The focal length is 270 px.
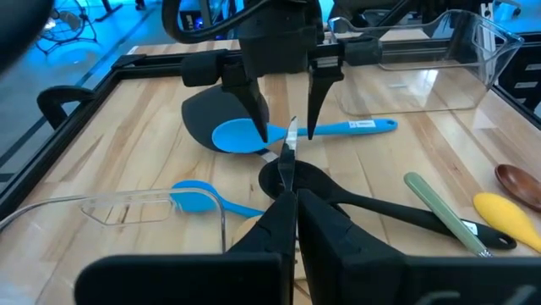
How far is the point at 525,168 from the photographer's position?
0.347 m

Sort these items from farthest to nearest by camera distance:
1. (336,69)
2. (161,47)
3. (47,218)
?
(161,47), (47,218), (336,69)

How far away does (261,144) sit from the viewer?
0.380 meters

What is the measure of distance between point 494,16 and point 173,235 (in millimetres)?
700

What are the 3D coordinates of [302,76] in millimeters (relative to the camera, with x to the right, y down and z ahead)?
(60, -159, 555)

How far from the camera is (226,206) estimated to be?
317mm

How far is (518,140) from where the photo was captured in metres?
0.386

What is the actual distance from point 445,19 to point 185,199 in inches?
22.19

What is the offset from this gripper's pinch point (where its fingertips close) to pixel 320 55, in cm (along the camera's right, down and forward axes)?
(3.6, -11.3, 14.9)

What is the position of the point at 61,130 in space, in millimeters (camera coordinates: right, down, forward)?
(-344, -39, 441)

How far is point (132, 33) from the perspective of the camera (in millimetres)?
3237

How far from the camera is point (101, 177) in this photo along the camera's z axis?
1.245ft

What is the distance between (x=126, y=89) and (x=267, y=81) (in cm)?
29.1

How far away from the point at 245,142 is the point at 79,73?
295.9 cm

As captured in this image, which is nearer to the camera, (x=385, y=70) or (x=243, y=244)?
(x=243, y=244)

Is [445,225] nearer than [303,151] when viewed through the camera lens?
Yes

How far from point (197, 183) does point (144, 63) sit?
41.4cm

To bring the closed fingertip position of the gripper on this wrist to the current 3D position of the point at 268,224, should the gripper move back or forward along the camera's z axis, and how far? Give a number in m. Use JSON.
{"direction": "back", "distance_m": 0.034}

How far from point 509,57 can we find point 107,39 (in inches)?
148.35

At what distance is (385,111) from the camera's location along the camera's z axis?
0.450m

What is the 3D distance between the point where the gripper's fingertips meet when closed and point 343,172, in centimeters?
26.5

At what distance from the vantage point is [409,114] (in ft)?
1.459

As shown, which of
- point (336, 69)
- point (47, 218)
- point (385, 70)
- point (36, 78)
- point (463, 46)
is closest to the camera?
point (336, 69)

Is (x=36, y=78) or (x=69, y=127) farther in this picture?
(x=36, y=78)

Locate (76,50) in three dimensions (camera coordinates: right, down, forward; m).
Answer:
(-2.163, -1.154, 2.990)

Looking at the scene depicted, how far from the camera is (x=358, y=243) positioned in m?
0.064

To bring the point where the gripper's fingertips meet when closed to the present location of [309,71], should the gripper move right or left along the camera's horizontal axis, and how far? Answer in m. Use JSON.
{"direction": "right", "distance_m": 0.027}
